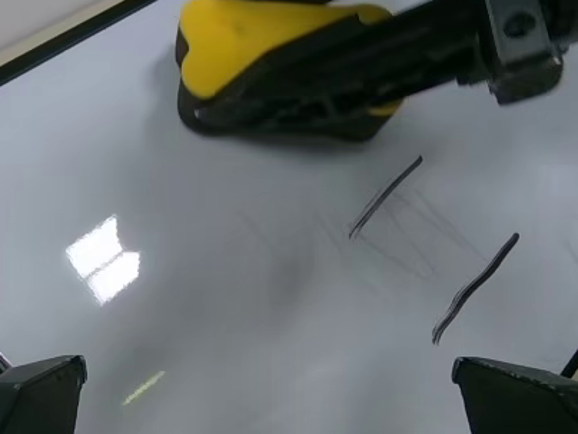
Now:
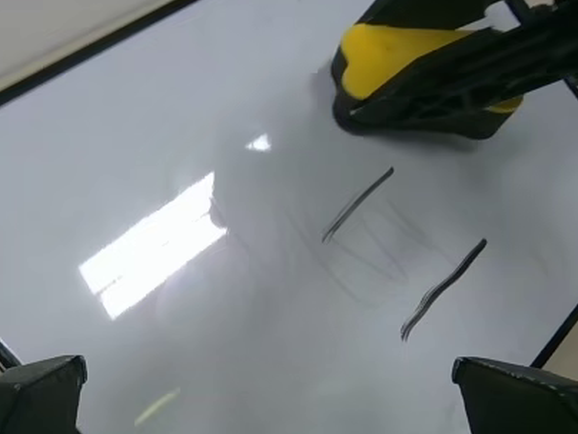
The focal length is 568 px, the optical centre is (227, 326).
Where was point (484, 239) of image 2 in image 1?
[516, 233]
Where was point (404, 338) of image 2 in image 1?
[435, 341]
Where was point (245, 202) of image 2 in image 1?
[265, 194]
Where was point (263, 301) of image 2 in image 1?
[287, 303]
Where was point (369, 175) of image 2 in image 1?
[396, 163]
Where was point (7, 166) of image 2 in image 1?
[3, 154]
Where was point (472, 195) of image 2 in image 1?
[503, 185]
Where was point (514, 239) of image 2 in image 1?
[546, 233]
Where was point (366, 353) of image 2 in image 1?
[397, 357]
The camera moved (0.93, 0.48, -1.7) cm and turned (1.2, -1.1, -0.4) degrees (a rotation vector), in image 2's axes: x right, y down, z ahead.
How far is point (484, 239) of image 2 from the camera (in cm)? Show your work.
In image 1: (516, 233)
Lens distortion: small
Without the rotation = (516, 233) rotated by (-1.2, 1.1, 0.4) degrees = (530, 246)
Disparity in x = 530 - 484 = 46 px
Pixels from centre = 530 - 227 = 303 px
Depth = (focal length · move right - pixels from centre · move ahead) / disparity = (568 · 0.93 - 303 · (-1.7)) / 46 = (528.24 - (-515.1)) / 46 = 1043.34 / 46 = 22.7 cm
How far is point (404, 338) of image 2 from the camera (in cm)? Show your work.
In image 1: (435, 341)
Lens distortion: small
Without the rotation = (435, 341) rotated by (-1.2, 1.1, 0.4) degrees = (447, 355)
Disparity in x = 447 - 404 = 43 px
Pixels from centre = 447 - 227 = 220 px
Depth = (focal length · move right - pixels from centre · move ahead) / disparity = (568 · 0.93 - 220 · (-1.7)) / 43 = (528.24 - (-374)) / 43 = 902.24 / 43 = 21.0 cm
